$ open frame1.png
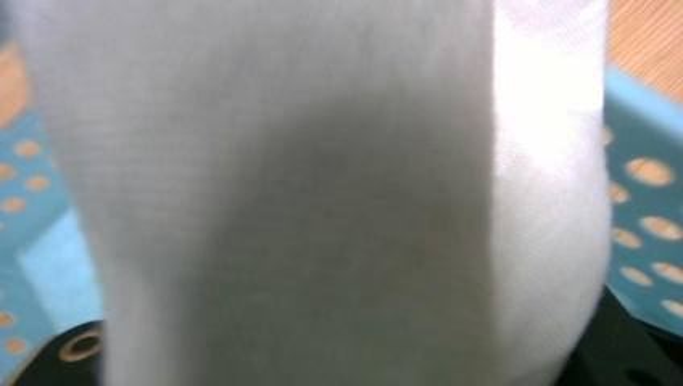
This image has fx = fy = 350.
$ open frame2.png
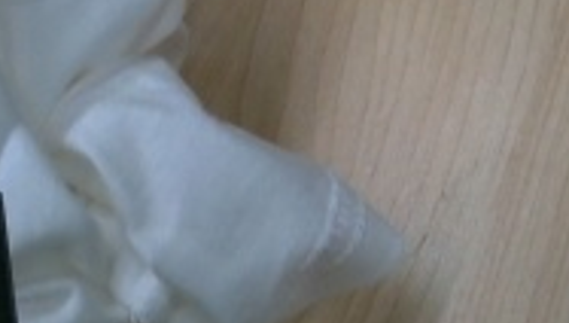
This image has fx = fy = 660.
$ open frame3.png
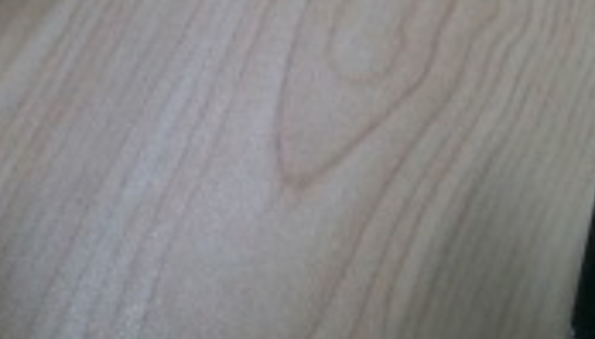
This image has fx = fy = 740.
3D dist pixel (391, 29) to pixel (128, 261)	5.7 cm
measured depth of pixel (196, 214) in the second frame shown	11.7 cm
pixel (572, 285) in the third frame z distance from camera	11.5 cm
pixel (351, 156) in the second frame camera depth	18.0 cm
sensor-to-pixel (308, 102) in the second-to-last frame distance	19.1 cm
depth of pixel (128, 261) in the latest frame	10.8 cm
